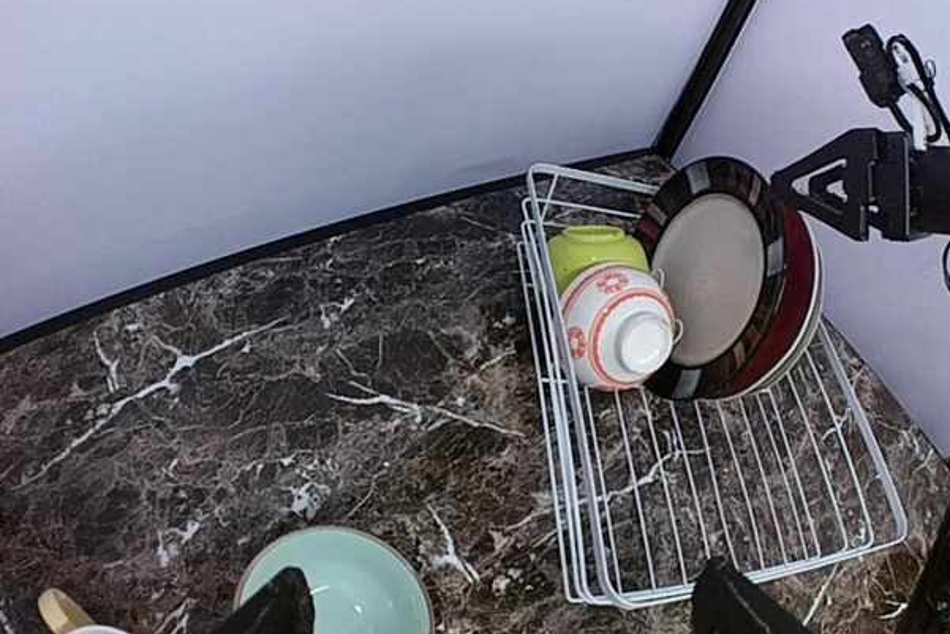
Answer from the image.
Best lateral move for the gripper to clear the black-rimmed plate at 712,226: left.
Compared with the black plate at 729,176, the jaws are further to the left in the image.
